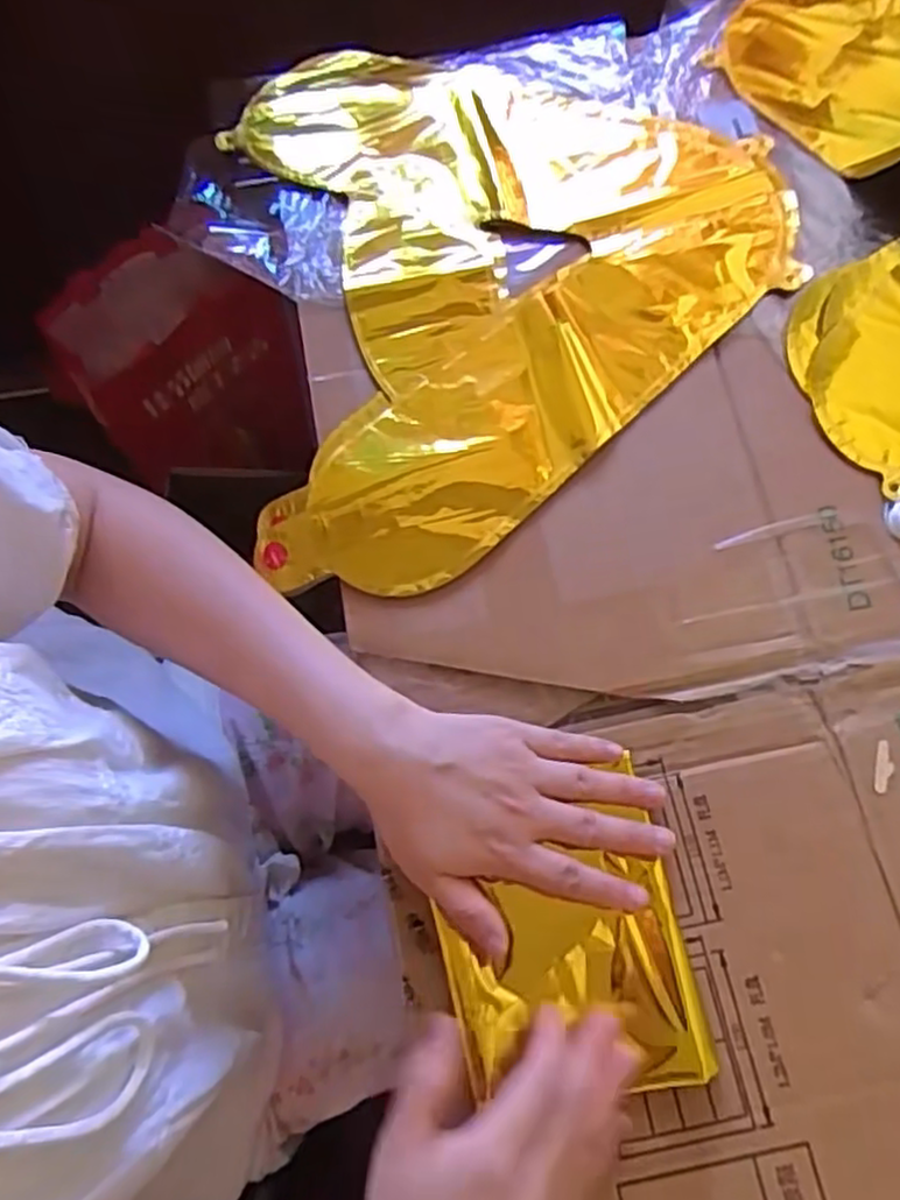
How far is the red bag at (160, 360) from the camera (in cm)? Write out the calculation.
Endpoints: (43, 336), (301, 336)
Real size ≈ 32.8 cm
Apparent size = 301 − 43 = 258 px
Focal length ≈ 800 px
Distance from the camera = focal length × real size / apparent size = 800 × 32.8 / 258 = 101.7 cm
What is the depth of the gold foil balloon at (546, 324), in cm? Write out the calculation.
Endpoints: (217, 145), (769, 145)
Real size ≈ 35.0 cm
Apparent size = 769 − 217 = 552 px
Distance from the camera = focal length × real size / apparent size = 800 × 35.0 / 552 = 50.7 cm
